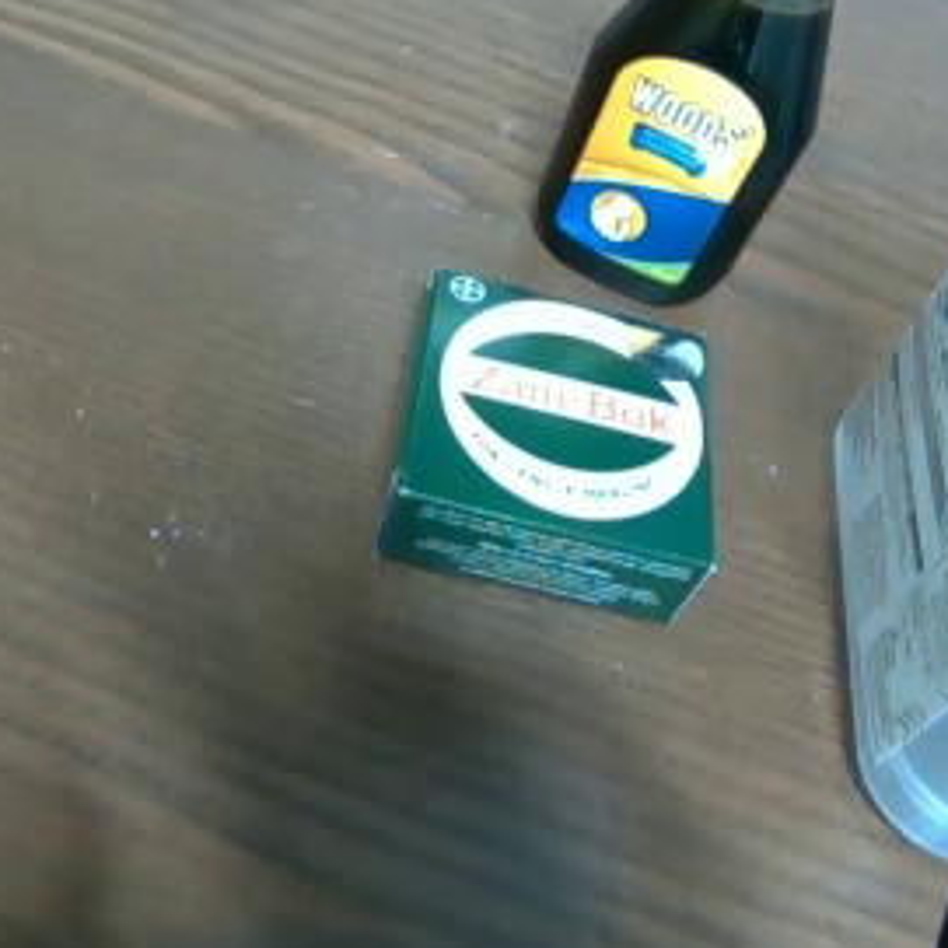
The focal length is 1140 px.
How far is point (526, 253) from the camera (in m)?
0.293
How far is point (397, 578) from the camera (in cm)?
23.3
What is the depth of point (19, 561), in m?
0.220
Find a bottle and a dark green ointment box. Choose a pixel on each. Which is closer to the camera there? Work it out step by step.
Bottle: at (687, 134), depth ≈ 25.3 cm
Dark green ointment box: at (554, 474), depth ≈ 22.4 cm
Depths: 22.4 < 25.3
Answer: dark green ointment box
